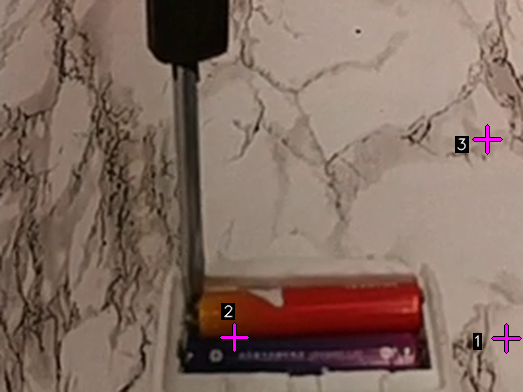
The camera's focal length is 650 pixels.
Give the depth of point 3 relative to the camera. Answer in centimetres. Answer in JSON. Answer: {"answer_cm": 24.1}
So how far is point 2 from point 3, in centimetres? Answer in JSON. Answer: {"answer_cm": 16.1}
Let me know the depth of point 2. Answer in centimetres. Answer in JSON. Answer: {"answer_cm": 11.7}
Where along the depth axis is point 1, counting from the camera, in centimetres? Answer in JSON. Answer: {"answer_cm": 20.2}
